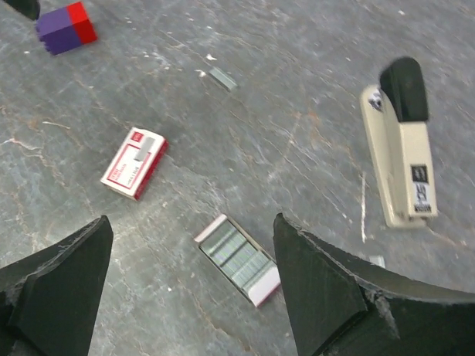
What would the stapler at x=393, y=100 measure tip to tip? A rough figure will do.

About 15 cm.

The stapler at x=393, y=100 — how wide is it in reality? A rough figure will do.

About 5 cm.

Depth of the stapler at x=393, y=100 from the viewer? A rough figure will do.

About 30 cm.

